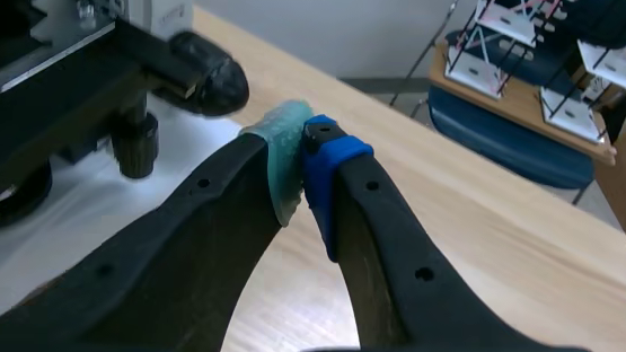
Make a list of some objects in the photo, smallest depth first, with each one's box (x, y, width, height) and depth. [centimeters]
blue chair: [427, 37, 167, 166], 106.7 cm
wooden board: [430, 43, 185, 122], 116.2 cm

